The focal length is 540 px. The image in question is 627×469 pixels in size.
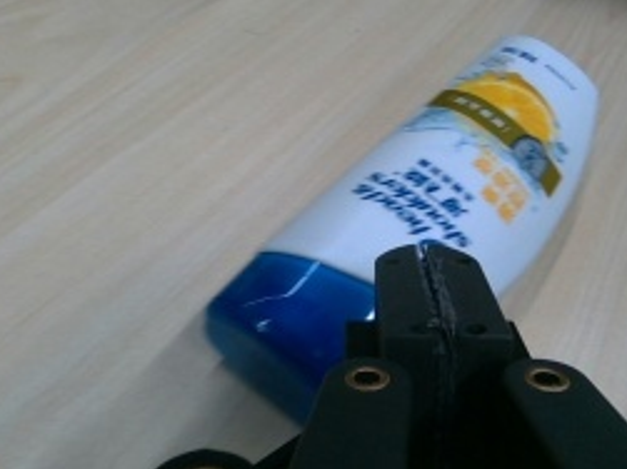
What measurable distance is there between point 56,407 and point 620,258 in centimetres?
19.2

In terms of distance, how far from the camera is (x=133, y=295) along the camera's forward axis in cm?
15.9

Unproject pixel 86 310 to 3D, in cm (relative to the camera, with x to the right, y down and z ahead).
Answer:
(-6.1, 2.1, 15.4)

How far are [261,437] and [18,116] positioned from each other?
13.4 centimetres

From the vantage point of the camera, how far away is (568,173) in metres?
0.18

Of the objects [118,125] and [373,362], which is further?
[118,125]

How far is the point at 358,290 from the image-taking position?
0.421 ft

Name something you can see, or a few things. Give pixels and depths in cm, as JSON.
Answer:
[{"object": "bottle", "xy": [445, 190], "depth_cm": 15.0}]

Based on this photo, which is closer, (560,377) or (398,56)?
(560,377)

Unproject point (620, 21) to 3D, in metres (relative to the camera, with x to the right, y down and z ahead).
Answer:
(0.182, -0.127, 0.306)

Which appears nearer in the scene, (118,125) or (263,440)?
(263,440)

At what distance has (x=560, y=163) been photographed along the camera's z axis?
0.18 m

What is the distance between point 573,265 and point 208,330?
0.13m

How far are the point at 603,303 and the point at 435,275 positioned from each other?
0.12 metres

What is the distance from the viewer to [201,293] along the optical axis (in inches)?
6.39

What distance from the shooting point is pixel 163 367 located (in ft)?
0.48

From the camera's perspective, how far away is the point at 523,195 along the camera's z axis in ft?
0.53

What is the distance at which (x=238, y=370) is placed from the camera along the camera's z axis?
144 millimetres
